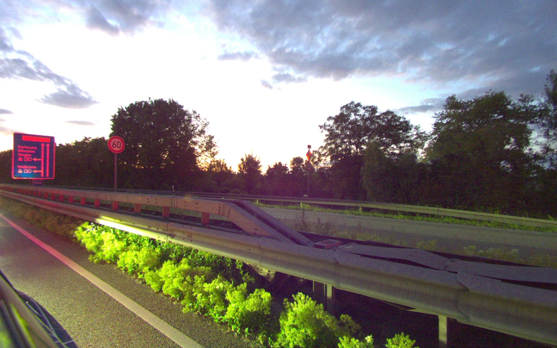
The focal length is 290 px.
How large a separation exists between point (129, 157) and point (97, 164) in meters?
12.0

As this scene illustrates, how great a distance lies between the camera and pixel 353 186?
33358mm

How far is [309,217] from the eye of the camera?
540 inches

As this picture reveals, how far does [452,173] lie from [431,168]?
1166 mm

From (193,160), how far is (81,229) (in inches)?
1084

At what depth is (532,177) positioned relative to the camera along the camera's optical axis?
532 inches

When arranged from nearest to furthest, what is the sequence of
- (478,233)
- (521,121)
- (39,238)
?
(39,238), (478,233), (521,121)

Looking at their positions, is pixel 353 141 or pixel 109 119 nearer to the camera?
pixel 353 141

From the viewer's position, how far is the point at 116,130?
38.1m

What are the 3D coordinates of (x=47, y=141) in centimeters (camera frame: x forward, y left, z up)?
(2242, 1756, 238)

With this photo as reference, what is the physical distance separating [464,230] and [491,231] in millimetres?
950

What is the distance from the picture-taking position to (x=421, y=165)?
17.3 metres

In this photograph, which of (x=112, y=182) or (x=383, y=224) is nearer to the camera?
(x=383, y=224)

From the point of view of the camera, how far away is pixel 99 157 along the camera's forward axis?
45457mm

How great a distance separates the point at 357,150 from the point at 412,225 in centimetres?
2302

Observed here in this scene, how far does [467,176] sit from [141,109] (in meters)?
35.5

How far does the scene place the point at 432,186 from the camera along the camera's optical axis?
650 inches

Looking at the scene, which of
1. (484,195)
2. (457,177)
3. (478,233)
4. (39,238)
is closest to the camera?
(39,238)

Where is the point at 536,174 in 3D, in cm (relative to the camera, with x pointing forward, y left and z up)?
(1364, -1235, -5)

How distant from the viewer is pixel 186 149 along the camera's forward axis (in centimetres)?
3540

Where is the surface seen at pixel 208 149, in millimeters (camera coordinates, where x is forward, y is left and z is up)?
(35836, 8133, 2836)

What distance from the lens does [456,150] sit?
616 inches

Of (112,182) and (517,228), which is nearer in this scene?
(517,228)
